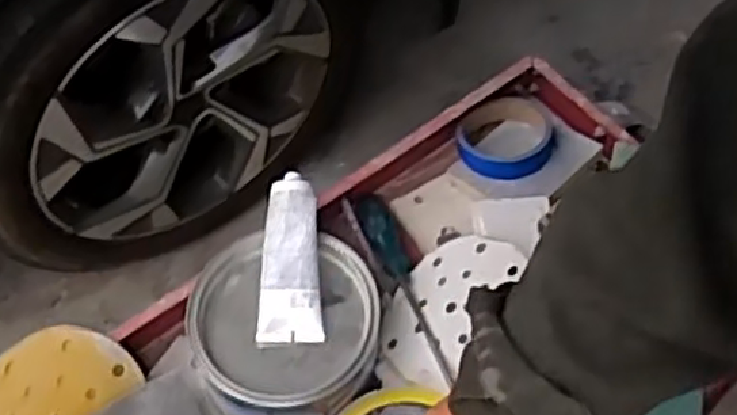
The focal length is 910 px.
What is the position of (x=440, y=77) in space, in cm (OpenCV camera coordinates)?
(13.8, -24.8, 172.0)

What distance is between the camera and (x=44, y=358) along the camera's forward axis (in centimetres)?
74.0

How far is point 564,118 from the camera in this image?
921mm

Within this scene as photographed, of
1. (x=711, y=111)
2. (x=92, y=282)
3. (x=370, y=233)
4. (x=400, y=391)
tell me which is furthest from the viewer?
(x=92, y=282)

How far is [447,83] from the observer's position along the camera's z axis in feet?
5.705

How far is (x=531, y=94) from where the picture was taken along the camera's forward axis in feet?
3.118

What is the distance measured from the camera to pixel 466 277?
2.528ft

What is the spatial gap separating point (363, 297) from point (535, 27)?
3.779 feet

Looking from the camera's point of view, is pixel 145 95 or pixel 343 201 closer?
pixel 343 201

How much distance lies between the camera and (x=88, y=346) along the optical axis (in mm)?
749

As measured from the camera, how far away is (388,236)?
840mm

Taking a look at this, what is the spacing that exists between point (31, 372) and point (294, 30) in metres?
0.763

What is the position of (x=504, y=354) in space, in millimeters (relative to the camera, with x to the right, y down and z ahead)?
(71, 76, 486)

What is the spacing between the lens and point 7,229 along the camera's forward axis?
1.286 m

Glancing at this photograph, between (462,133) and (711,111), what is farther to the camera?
(462,133)

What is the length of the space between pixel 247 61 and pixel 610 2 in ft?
2.959

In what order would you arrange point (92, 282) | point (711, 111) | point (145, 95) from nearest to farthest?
point (711, 111) → point (145, 95) → point (92, 282)

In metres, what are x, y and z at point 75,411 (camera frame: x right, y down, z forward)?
(-0.233, 0.160, 0.740)

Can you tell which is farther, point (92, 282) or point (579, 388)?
point (92, 282)

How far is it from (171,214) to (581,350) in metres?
1.140

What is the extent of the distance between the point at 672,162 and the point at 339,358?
1.260ft

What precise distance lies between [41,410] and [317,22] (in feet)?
2.704

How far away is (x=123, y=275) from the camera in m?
1.527
